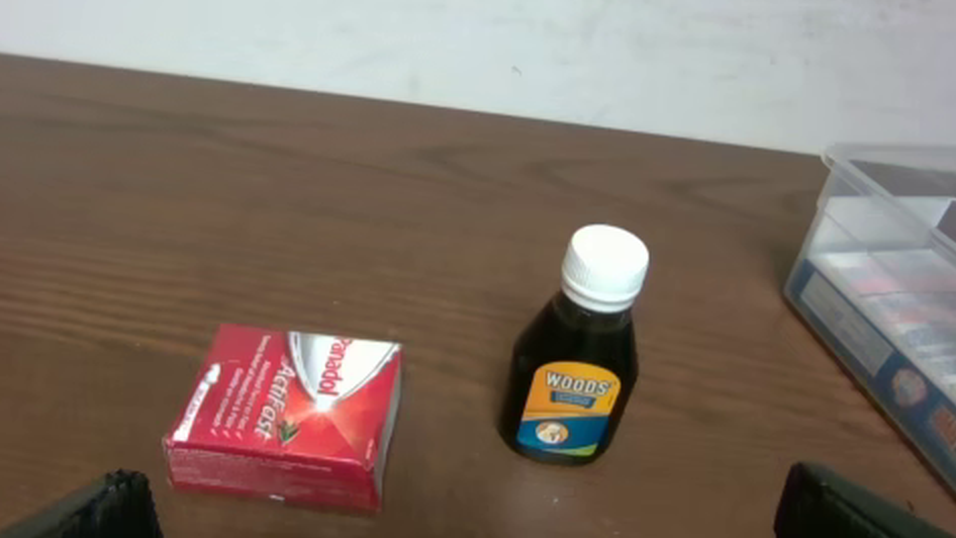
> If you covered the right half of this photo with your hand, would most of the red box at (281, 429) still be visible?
yes
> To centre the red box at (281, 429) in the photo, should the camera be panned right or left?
left
